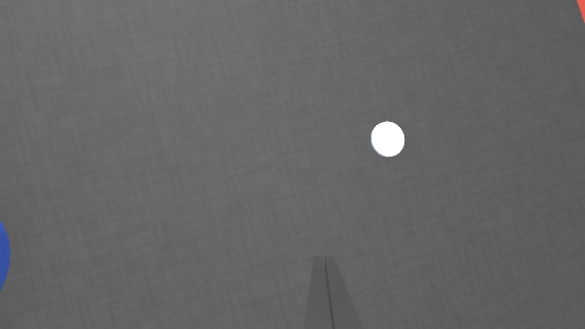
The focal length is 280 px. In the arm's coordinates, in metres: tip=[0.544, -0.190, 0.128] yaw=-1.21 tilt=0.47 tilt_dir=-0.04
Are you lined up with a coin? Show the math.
Coin: at (388, 139)
Spot straight below the gripper: (308, 248)
Offset right in the image ≈ 0.049 m
Offset up in the image ≈ 0.062 m
Image right, in the arm's axes = (cos(yaw), sin(yaw)) = (cos(-1.21), sin(-1.21)) = (0.353, -0.936)
Image up, in the arm's axes = (-sin(yaw), cos(yaw)) = (0.936, 0.353)
Move = offset right × image right + offset up × image up = 0.049 × (0.353, -0.936) + 0.062 × (0.936, 0.353) = (0.075, -0.024) m
Goal = tip + move = (0.544, -0.190) + (0.075, -0.024) = (0.619, -0.214) m
Length of the move = √(0.075² + (-0.024)²) = 0.079 m
Lined up (within 0.02 m)? 0.079 ≥ 0.02, so no
